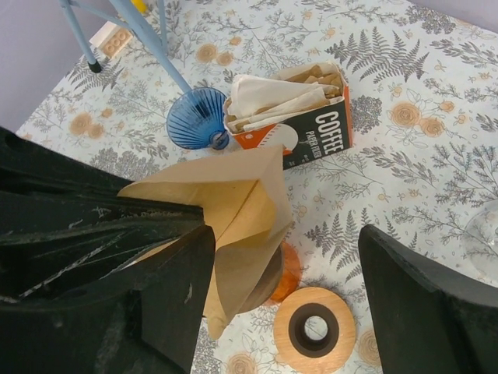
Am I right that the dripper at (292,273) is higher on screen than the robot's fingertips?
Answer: no
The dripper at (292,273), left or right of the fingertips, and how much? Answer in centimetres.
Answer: right 0.6
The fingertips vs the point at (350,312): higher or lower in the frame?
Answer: higher
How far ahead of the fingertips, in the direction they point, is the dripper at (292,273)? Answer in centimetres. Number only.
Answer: 12.1
